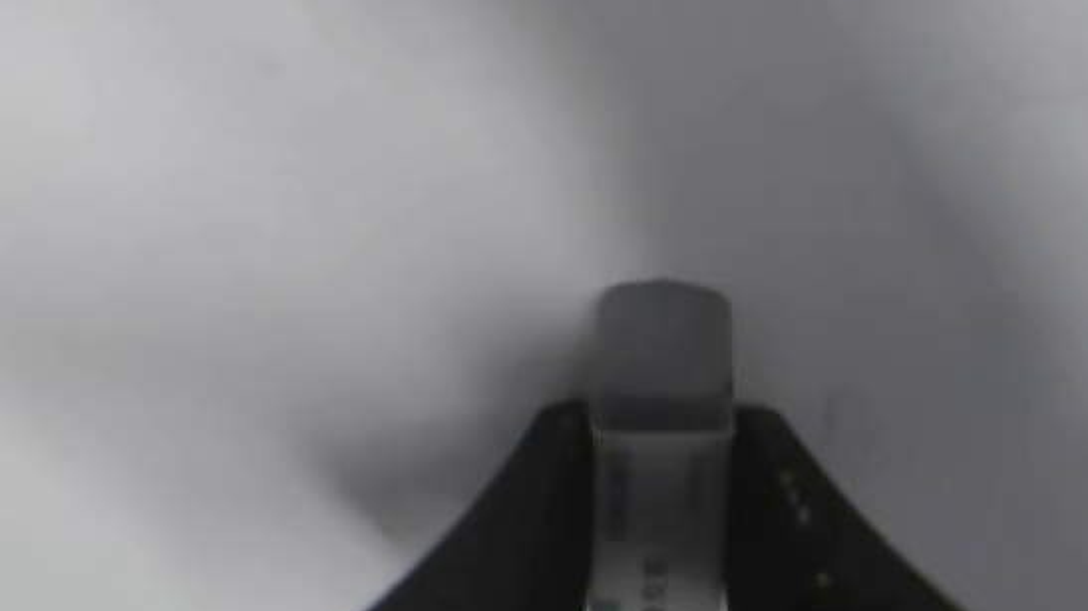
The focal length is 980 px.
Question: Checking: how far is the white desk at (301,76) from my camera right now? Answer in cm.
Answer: 10.5 centimeters.

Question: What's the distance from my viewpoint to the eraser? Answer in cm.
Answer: 11.1 centimeters.

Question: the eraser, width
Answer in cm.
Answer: 1.7 centimeters.

